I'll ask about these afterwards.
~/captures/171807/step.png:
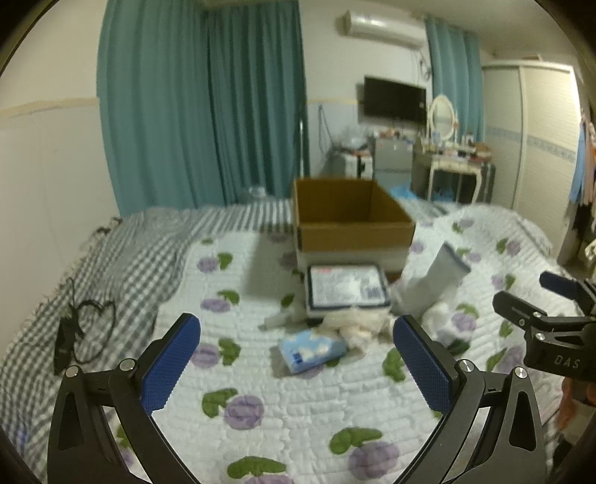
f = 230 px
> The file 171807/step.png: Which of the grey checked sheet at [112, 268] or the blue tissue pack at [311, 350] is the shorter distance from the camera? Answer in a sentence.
The blue tissue pack sits closer.
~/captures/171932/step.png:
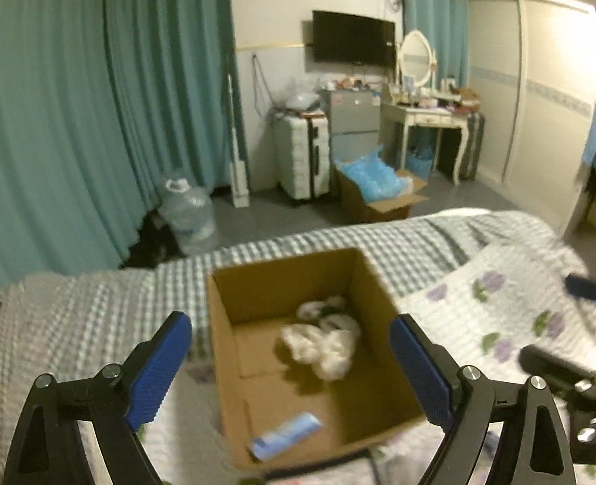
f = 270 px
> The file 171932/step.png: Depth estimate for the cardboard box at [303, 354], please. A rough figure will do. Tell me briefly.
About 30 centimeters.
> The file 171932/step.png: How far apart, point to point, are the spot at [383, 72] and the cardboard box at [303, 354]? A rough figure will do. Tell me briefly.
Estimated: 226 centimeters.
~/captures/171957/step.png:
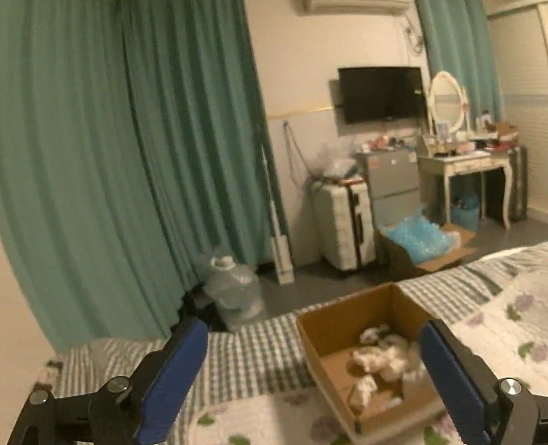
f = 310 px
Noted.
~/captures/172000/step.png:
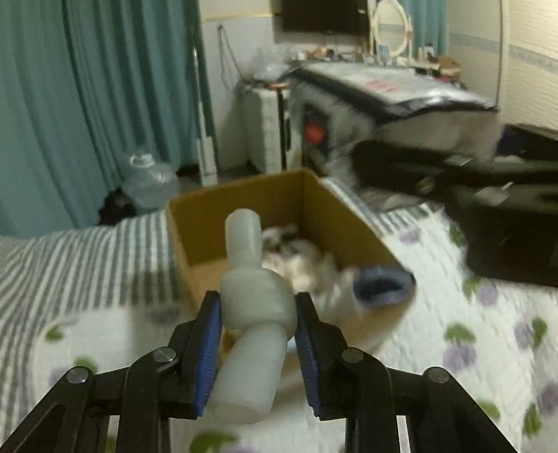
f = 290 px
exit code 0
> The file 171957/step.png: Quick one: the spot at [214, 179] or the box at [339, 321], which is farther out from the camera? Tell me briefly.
Probably the spot at [214, 179].
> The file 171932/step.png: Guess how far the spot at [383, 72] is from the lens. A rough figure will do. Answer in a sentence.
It's about 181 centimeters away.
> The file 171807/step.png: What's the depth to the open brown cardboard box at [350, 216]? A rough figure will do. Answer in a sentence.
The open brown cardboard box at [350, 216] sits about 52 centimeters away.
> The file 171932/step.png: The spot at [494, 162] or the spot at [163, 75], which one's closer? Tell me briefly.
The spot at [163, 75], by the look of it.
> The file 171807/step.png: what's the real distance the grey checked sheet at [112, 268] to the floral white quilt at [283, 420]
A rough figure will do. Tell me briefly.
roughly 52 centimeters
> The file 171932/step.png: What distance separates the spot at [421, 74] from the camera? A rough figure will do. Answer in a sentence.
It's 183 centimeters away.
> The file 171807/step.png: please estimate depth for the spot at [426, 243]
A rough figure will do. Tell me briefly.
About 44 centimeters.
